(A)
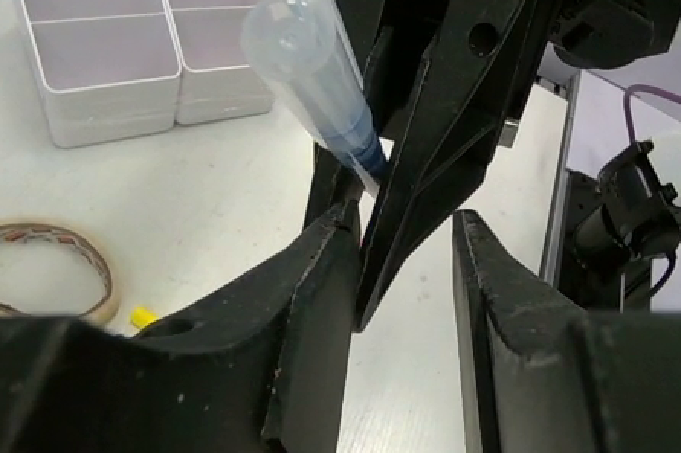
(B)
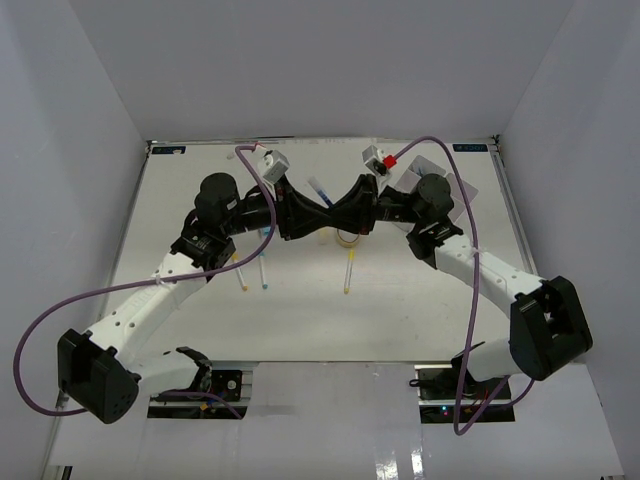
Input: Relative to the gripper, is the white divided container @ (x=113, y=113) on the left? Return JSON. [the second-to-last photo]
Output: {"answer": true}
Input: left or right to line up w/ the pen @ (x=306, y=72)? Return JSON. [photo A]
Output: {"answer": "left"}
